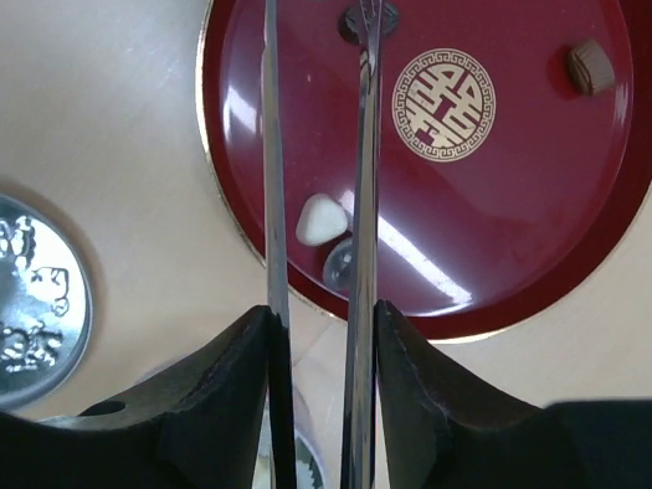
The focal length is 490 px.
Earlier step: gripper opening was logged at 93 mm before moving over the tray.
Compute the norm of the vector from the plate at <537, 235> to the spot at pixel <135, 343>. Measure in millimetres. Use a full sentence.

Measured point to point, the plate at <537, 235> and the spot at pixel <135, 343> are 276 mm apart.

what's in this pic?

A gripper with two long metal tips over a round tray holding a few small sweet-like pieces.

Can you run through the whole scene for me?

A dark two-jaw gripper with long metal tips reaches over a round red tray that has an emblem and a few small pieces on it, including a white one and a brown one. A round silver object with raised shapes sits at the left edge, and part of a container shows at the bottom. Everything is on a light-coloured surface.

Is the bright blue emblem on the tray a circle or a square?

It's a circle, but it's pale gold rather than blue.

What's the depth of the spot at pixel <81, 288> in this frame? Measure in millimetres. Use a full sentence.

The spot at pixel <81, 288> is at a depth of 293 mm.

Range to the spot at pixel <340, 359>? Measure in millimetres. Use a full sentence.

In camera coordinates, the spot at pixel <340, 359> has a depth of 333 mm.

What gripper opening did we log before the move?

93 mm

